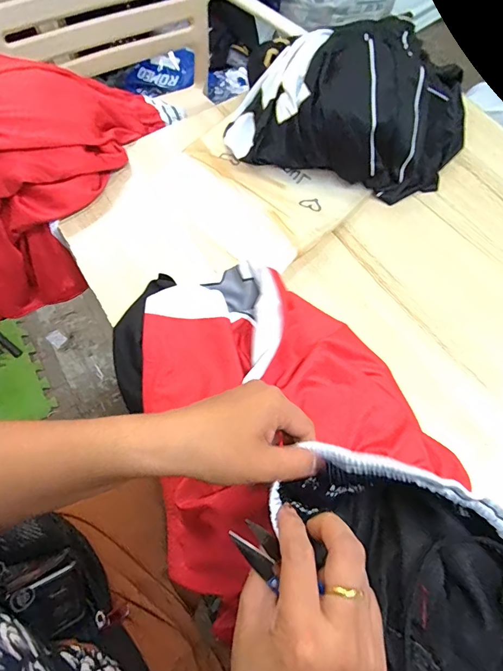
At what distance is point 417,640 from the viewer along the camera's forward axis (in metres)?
0.26

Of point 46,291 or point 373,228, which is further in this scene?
point 46,291

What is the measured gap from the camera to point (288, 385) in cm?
37.3

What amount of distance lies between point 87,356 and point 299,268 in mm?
834

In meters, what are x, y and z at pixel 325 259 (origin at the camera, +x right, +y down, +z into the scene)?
(0.088, -0.090, 0.456)

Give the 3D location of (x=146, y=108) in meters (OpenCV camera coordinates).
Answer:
(-0.155, -0.335, 0.568)

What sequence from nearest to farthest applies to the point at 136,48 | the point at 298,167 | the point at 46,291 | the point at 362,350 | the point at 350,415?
1. the point at 350,415
2. the point at 362,350
3. the point at 298,167
4. the point at 46,291
5. the point at 136,48

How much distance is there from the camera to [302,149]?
0.48 metres

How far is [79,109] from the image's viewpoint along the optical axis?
1.553 ft

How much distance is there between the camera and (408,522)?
301 millimetres

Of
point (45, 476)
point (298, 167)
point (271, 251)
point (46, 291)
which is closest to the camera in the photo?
point (45, 476)

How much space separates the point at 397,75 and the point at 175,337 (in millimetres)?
401

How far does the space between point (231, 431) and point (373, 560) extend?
0.16 meters

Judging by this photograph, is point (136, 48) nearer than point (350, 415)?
No

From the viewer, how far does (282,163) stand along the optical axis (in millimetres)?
491

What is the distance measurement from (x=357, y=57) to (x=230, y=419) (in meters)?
0.45

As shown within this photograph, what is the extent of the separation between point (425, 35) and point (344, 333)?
2.46m

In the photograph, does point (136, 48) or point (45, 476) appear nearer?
point (45, 476)

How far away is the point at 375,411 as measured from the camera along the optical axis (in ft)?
1.17

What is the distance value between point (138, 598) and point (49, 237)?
16.84 inches

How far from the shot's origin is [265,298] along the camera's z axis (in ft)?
1.25

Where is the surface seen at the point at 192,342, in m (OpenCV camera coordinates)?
(-0.060, 0.007, 0.387)

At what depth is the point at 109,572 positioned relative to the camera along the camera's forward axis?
1.191 ft
